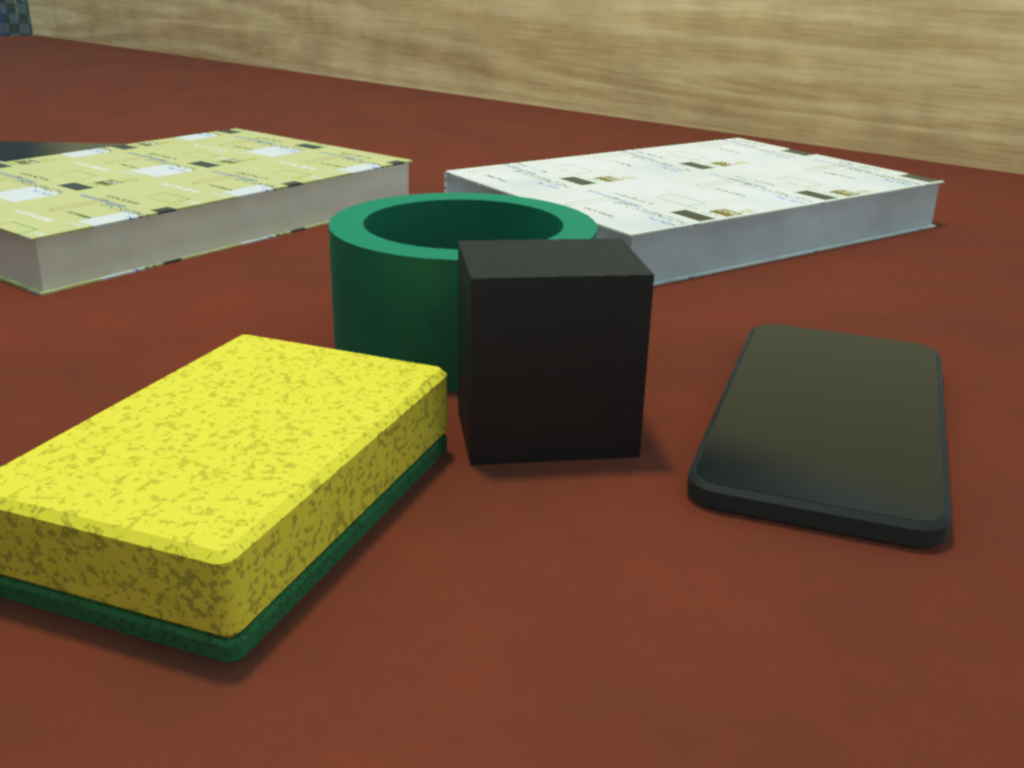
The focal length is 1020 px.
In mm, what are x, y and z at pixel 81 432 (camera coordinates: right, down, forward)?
(-110, 12, 260)

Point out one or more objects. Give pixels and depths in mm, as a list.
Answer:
- sponge (217, 491): 234 mm
- block (552, 349): 297 mm

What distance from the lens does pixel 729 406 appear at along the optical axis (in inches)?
13.08

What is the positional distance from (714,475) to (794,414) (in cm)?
5.4

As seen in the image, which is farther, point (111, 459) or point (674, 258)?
point (674, 258)

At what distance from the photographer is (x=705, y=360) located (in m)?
0.39

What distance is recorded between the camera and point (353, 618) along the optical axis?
0.24 metres

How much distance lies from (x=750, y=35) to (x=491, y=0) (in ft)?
0.95

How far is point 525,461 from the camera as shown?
1.018ft

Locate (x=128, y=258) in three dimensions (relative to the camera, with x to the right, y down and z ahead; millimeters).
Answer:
(-179, -59, 476)

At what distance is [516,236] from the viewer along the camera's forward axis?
1.384ft

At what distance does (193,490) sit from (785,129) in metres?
0.73

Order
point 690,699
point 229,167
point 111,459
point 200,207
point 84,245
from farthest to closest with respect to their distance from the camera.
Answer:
point 229,167 > point 200,207 > point 84,245 > point 111,459 > point 690,699

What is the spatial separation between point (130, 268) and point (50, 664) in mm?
294

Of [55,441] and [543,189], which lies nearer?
[55,441]

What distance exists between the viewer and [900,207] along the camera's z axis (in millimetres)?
570

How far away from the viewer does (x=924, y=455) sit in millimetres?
303

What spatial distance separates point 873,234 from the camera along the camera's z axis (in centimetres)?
56.5
